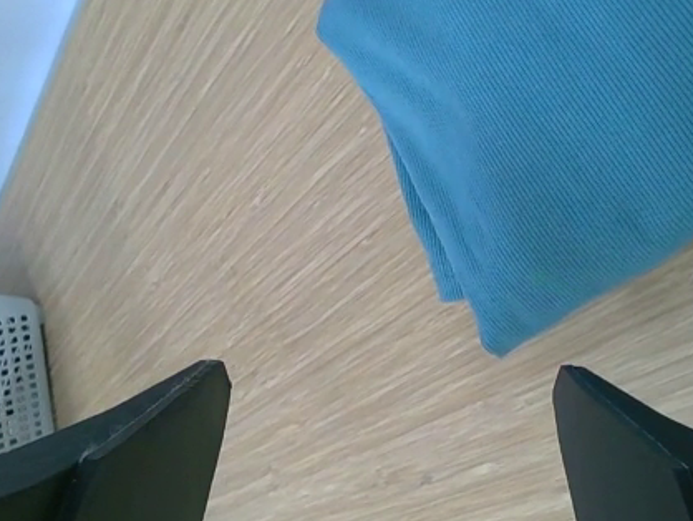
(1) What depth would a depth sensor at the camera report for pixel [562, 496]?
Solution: about 26.8 centimeters
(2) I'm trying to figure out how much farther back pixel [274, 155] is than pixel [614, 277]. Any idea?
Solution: about 17.4 centimeters
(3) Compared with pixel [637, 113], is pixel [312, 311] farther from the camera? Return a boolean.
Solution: true
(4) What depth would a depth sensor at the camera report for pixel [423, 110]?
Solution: about 25.5 centimeters
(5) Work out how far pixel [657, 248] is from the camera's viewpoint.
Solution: about 20.6 centimeters
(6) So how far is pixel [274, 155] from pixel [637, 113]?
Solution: about 23.7 centimeters
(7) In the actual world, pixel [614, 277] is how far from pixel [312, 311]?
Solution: about 19.9 centimeters
